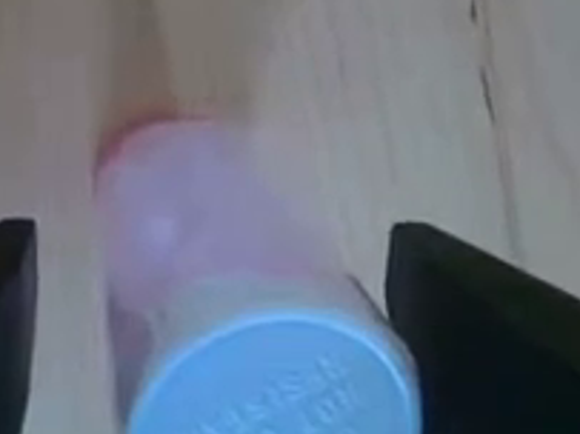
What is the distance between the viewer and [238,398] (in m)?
0.081

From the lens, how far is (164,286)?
0.288ft

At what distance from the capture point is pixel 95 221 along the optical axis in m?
0.135

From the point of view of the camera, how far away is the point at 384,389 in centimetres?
8.4

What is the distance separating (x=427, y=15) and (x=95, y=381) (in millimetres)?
75

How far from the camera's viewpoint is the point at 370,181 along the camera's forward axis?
0.473 ft

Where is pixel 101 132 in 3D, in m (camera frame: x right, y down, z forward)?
(-0.027, -0.012, 0.130)

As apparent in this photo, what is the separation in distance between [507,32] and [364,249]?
0.128ft

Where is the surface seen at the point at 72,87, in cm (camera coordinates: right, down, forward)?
(-3.1, -1.8, 12.6)

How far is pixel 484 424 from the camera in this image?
0.090m

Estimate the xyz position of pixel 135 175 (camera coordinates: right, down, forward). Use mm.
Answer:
(-21, -6, 121)

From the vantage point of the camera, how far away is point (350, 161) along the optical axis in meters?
0.142

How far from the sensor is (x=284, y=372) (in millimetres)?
81

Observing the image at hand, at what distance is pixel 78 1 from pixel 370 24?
4.2 centimetres

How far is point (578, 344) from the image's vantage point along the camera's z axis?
7.8 cm
